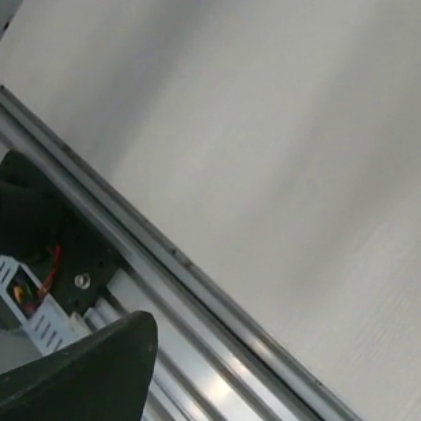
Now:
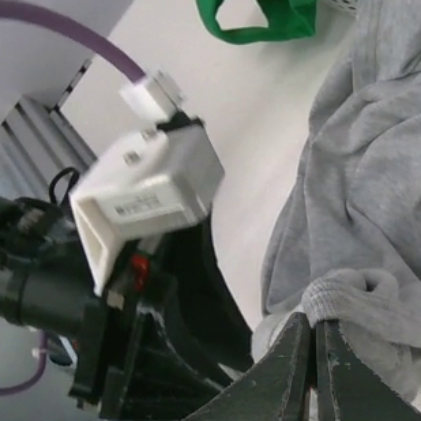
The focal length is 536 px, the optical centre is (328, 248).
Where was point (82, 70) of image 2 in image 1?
[6, 26]
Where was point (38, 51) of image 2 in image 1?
out of view
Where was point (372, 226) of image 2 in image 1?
hidden
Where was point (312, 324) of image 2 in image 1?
on the gripper
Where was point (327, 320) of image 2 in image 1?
on the gripper
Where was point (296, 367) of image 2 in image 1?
on the gripper
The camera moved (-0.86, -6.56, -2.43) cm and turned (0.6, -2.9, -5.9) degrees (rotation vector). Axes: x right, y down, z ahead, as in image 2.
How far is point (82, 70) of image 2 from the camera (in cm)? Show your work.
In image 1: (6, 26)
Lens distortion: too large to triangulate
Depth by eye: about 66.9 cm
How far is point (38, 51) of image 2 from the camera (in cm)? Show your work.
In image 1: out of view, so can't triangulate
Depth by eye: about 65.2 cm
